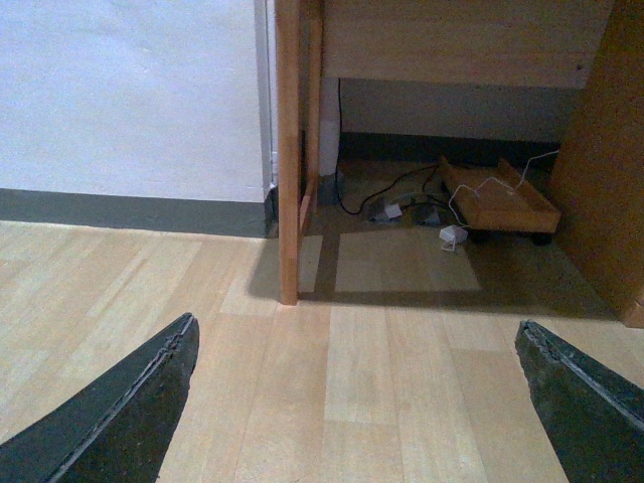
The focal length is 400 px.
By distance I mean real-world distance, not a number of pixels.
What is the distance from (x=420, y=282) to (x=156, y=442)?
962mm

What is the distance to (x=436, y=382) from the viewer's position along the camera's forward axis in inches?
28.89

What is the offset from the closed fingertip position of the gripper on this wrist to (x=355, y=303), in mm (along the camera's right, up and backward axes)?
(69, -107, -822)

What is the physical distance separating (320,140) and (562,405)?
1.190 meters

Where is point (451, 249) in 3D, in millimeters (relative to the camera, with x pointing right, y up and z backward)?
(368, -5, -1140)

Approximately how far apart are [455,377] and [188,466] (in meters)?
0.480

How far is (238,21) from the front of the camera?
92.7cm

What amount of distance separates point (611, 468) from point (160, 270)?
105.6 cm

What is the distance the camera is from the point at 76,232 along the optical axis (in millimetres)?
1165

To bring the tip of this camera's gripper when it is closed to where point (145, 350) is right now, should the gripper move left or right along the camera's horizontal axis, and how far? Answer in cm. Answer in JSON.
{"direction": "left", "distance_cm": 4.5}

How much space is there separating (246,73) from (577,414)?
104.8 centimetres

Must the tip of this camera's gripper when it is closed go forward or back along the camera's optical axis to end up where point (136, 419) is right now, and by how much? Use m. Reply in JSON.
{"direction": "back", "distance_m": 0.029}

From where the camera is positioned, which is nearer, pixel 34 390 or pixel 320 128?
pixel 34 390

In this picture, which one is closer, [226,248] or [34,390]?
[34,390]

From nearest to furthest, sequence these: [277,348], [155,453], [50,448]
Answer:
[50,448] → [155,453] → [277,348]

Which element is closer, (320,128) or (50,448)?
(50,448)

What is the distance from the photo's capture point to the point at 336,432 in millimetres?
647

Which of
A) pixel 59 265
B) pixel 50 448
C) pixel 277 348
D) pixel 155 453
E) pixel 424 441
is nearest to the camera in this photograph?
pixel 50 448

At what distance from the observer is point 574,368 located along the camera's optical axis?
0.080m

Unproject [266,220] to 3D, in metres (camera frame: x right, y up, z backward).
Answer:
(-0.165, 0.079, -1.202)

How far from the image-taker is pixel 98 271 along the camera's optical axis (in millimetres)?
1010

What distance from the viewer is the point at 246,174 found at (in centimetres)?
112.8

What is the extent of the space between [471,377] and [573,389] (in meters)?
0.738

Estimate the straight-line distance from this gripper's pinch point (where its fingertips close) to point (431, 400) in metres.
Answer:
0.674

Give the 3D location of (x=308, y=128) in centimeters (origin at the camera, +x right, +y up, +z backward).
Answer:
(-3.7, 33.1, -111.8)

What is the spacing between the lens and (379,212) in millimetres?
1318

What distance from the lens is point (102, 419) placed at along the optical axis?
6.5 cm
